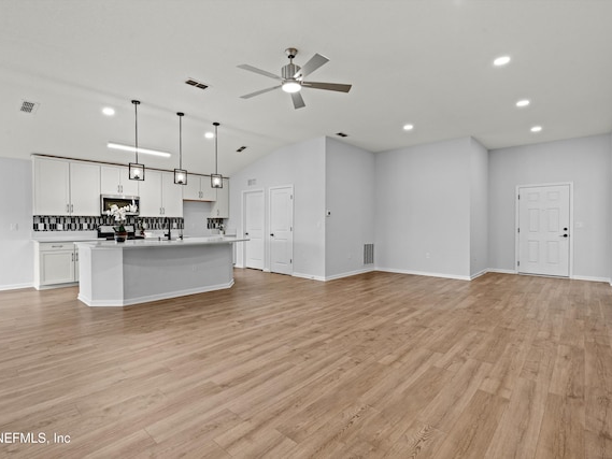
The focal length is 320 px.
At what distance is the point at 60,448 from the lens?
1.70m

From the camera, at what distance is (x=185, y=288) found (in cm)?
540

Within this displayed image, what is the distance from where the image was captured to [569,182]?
23.2ft

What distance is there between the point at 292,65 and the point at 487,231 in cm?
682

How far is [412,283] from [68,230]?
7.22 metres

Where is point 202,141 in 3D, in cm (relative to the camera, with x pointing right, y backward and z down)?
(-217, -672, -185)

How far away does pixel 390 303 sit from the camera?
4.90 meters

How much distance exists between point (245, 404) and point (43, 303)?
4.50 meters

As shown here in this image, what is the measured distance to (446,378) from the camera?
257cm

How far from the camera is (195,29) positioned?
307cm

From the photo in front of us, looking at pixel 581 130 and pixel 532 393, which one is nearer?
pixel 532 393

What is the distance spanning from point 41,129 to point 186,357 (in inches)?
196

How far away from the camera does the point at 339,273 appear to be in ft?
23.7

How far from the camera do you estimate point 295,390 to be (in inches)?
92.4

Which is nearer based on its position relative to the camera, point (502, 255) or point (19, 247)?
point (19, 247)

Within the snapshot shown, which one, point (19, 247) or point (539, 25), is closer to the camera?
point (539, 25)

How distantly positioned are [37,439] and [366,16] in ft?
12.8

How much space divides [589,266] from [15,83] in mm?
10322

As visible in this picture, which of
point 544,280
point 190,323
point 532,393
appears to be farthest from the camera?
point 544,280

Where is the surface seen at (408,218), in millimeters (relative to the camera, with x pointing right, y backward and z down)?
(2452, -7901, -258)

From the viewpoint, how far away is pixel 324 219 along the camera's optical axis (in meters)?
6.87

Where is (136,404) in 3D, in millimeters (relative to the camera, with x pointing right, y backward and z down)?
(-1139, -2133, 1174)

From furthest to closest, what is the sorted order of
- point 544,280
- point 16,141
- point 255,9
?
point 544,280
point 16,141
point 255,9
